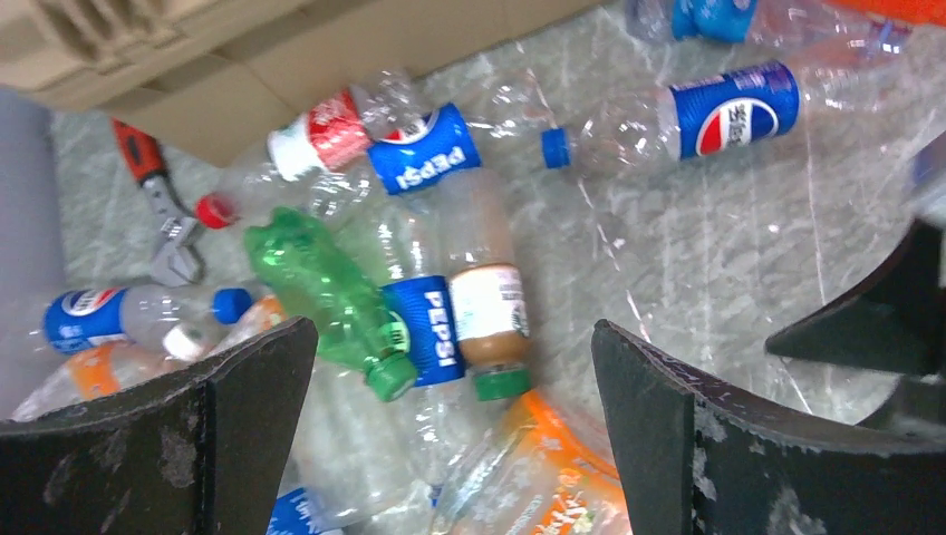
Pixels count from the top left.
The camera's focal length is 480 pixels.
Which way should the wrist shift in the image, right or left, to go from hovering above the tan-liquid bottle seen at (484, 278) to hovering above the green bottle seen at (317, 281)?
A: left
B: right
A

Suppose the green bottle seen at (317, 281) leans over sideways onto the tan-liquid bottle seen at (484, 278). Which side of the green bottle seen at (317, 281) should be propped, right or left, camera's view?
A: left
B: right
B

